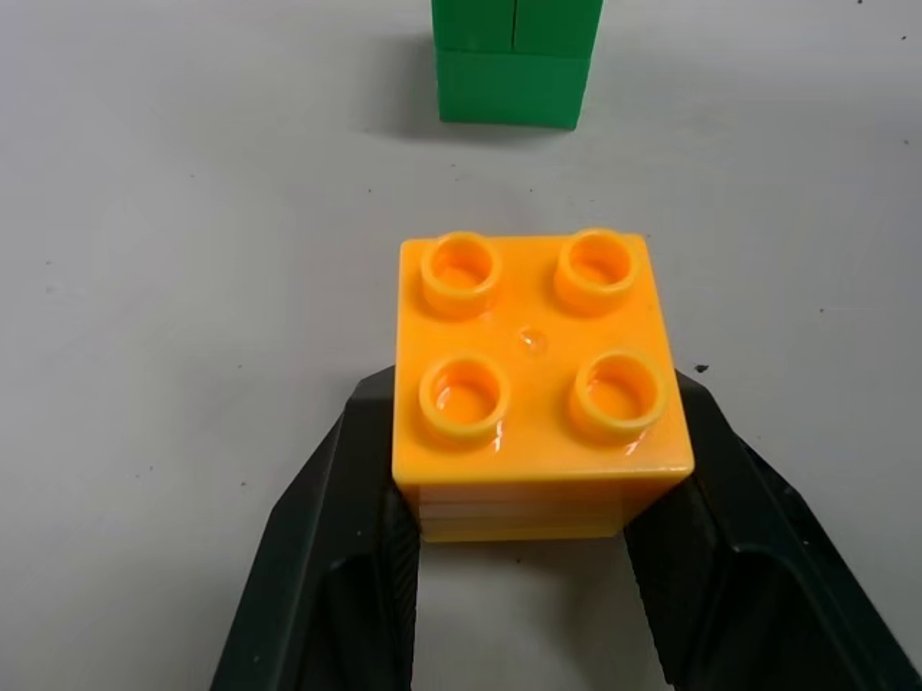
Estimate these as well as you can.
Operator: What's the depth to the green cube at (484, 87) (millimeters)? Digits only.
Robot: 119
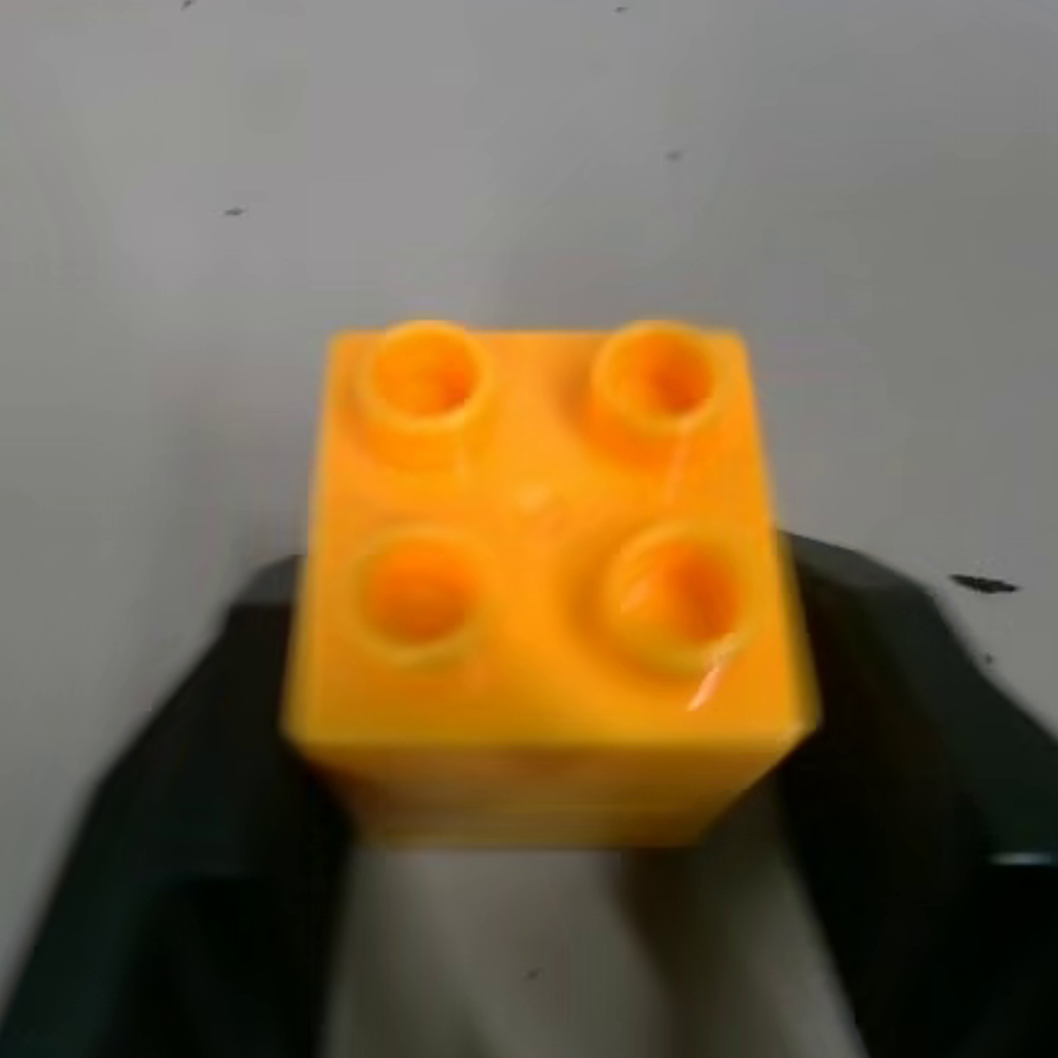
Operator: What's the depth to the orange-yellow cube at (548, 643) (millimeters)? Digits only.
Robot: 65
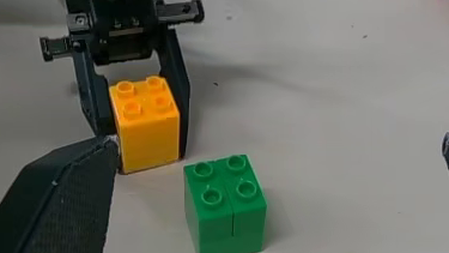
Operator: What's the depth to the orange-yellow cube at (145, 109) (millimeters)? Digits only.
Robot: 241
